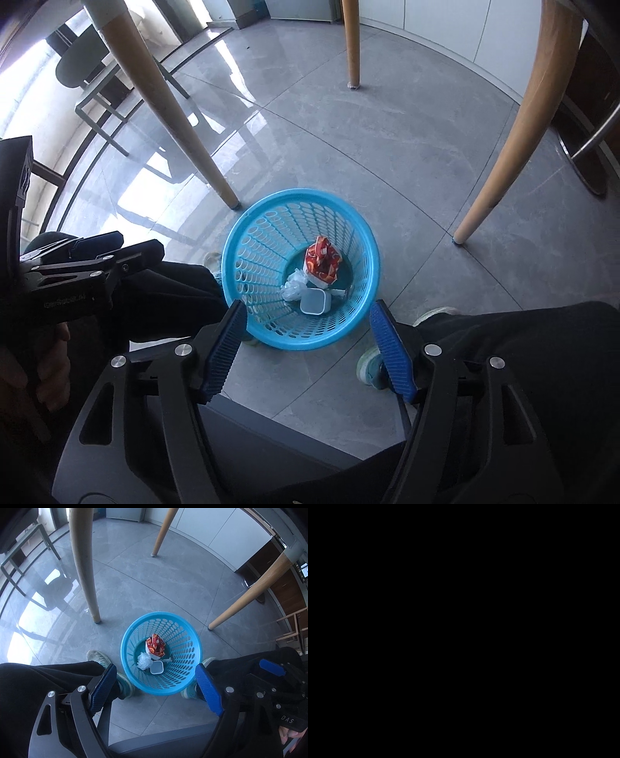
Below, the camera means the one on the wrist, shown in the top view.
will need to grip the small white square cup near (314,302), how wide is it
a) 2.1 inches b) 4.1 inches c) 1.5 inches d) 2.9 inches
d)
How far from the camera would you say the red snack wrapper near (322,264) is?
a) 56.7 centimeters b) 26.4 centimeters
a)
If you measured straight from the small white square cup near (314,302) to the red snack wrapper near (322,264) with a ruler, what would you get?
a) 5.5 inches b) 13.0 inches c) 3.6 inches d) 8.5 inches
c)
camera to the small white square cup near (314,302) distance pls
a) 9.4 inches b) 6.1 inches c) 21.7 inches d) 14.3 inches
c)
